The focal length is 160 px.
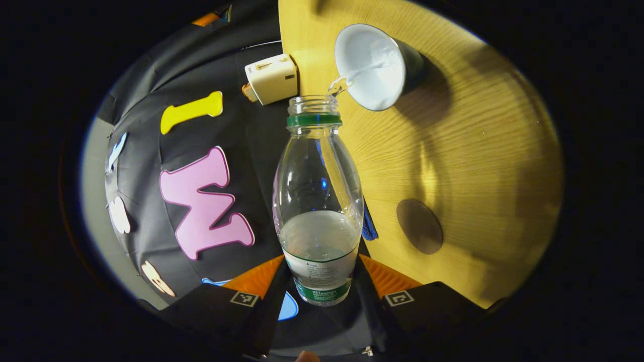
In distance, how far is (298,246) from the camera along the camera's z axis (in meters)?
0.09

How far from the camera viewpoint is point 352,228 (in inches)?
3.75

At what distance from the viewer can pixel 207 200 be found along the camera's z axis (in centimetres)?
41.5

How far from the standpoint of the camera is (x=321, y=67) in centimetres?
26.8

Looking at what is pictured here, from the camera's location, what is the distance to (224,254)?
398mm

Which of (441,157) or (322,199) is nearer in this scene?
(322,199)

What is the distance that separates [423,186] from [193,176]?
606 millimetres

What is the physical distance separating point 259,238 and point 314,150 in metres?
0.45

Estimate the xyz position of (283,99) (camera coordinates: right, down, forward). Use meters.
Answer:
(-0.165, -0.381, 0.548)

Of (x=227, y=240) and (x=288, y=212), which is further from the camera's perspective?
(x=227, y=240)

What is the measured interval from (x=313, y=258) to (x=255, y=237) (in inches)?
16.51

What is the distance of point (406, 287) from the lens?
0.07 metres

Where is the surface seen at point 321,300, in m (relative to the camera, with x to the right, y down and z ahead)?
(-0.004, 0.117, 0.109)

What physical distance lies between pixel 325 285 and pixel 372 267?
4.0 cm

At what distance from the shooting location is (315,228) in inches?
3.47

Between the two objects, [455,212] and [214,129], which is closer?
[455,212]

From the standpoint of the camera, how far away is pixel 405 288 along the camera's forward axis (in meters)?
0.07
